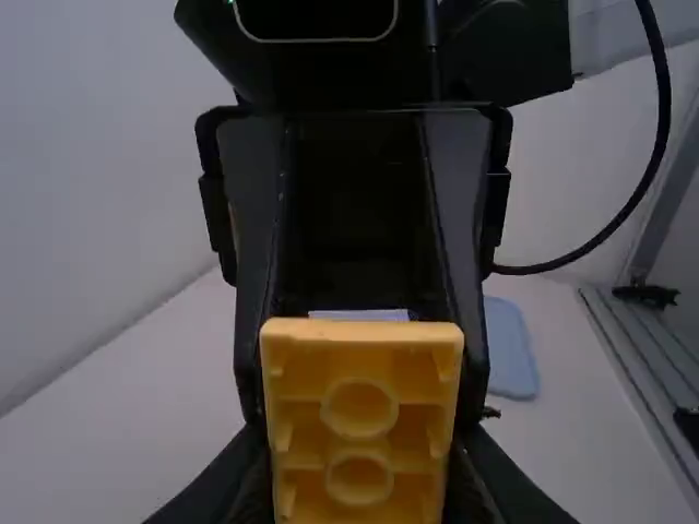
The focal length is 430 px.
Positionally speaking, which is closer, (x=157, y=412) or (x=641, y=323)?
(x=157, y=412)

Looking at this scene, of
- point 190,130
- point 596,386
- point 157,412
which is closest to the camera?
point 157,412

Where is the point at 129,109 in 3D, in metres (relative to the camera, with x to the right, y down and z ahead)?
(-0.286, -0.195, 0.526)

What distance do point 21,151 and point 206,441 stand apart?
33.4 centimetres

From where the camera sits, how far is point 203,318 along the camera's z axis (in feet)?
2.025

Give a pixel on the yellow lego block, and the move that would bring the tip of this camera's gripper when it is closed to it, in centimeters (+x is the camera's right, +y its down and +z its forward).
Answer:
(363,420), offset (0.0, -0.9, -2.4)

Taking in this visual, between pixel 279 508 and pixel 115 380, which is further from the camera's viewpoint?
pixel 115 380

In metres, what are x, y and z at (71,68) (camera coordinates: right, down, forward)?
(-0.304, -0.210, 0.447)

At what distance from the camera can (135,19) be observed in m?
0.515

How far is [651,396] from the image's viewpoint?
1.836ft

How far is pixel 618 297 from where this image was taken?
0.856 meters

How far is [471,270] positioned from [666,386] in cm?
65.4

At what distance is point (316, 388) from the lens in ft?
0.227

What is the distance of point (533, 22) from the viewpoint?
18.0cm

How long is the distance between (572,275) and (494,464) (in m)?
0.975

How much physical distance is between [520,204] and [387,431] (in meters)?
0.875

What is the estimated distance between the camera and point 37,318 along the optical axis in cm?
45.5

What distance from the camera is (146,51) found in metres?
0.541
